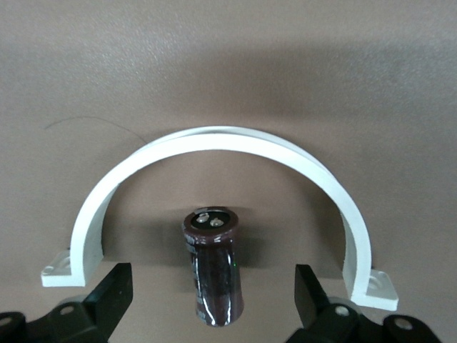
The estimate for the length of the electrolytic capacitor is 3 inches.
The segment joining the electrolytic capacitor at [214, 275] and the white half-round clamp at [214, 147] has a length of 3 inches.
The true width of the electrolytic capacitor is 1 inch.
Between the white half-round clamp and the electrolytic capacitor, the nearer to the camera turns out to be the white half-round clamp.
